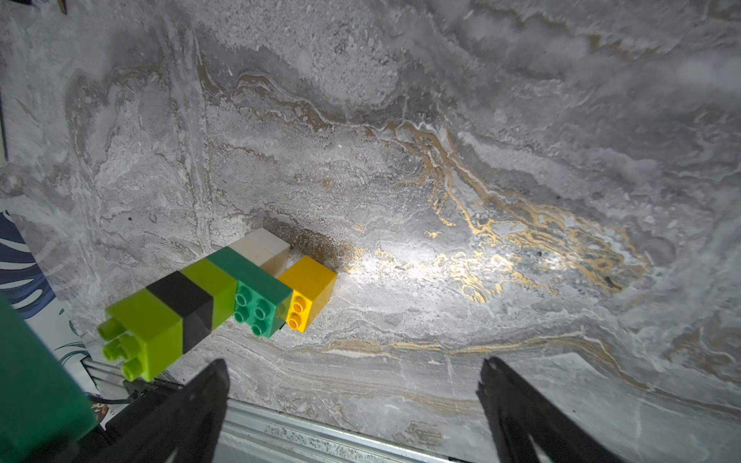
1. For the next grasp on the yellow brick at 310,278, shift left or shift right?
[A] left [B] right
A
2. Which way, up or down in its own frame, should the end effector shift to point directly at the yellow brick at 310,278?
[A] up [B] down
B
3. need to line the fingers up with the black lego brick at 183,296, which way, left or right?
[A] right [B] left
B
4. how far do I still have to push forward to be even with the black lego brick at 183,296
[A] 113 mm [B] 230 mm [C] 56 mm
C
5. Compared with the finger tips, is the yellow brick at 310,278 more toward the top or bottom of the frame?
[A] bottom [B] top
B
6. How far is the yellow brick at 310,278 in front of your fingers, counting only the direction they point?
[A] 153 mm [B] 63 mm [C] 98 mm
C
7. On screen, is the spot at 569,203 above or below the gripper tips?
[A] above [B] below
A
